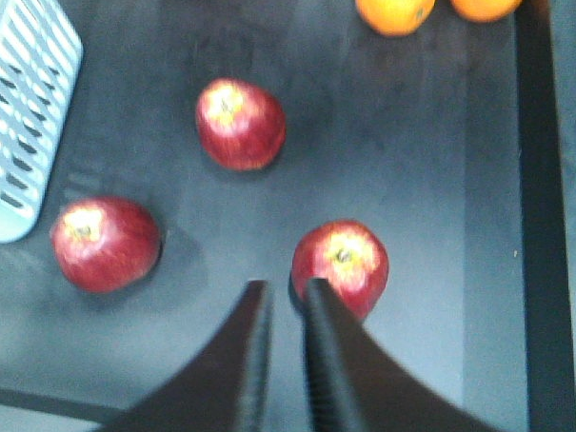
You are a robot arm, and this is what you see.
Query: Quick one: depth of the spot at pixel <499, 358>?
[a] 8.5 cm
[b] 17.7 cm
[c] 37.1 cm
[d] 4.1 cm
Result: c
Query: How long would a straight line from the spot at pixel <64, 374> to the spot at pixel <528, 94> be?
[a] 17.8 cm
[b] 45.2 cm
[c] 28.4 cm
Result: b
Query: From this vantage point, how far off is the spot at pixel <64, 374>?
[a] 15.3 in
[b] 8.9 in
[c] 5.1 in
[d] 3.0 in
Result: a
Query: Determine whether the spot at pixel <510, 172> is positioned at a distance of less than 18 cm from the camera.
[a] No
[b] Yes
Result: a
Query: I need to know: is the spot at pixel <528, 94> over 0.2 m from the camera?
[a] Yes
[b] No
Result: a
